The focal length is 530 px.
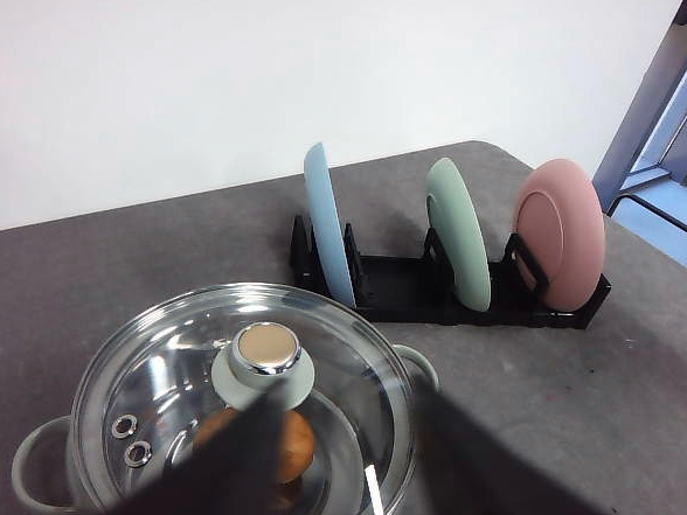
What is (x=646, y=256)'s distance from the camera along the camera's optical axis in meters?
0.91

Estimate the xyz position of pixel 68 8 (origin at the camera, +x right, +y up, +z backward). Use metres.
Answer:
(-0.299, 0.271, -0.590)

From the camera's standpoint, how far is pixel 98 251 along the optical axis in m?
0.69

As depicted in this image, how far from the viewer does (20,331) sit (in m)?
0.57

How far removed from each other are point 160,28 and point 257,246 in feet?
0.98

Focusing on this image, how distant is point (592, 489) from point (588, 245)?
25.9 centimetres

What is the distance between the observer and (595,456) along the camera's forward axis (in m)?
0.56

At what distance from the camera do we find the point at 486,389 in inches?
24.16

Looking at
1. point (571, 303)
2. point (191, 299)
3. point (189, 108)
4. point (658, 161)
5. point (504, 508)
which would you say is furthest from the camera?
point (658, 161)

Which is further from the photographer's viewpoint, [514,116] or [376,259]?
[514,116]

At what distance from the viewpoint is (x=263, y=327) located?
36.7cm

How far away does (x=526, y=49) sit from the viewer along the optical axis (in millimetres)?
1096

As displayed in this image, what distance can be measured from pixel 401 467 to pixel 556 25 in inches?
41.27

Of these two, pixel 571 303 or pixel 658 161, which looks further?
pixel 658 161

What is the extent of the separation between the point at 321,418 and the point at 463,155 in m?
0.76

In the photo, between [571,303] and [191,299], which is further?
[571,303]

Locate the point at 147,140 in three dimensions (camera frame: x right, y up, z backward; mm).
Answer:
(-268, 160, -738)

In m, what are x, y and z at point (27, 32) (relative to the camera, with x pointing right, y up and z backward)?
(-0.339, 0.242, -0.582)

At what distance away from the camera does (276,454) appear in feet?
0.36

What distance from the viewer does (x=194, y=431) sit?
46.6 centimetres

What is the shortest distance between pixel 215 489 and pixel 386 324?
595 mm

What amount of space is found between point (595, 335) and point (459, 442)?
706mm

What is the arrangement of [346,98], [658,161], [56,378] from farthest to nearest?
[658,161] → [346,98] → [56,378]
